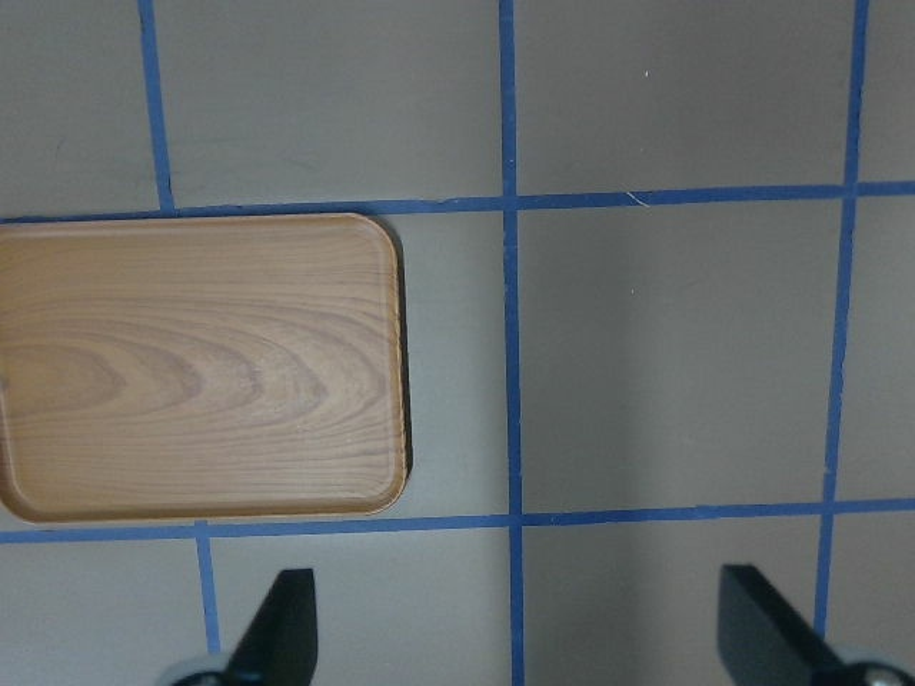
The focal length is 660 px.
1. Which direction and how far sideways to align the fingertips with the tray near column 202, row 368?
Left: 8.1 in.
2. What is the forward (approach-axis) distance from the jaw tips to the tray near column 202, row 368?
Approx. 13.0 in.
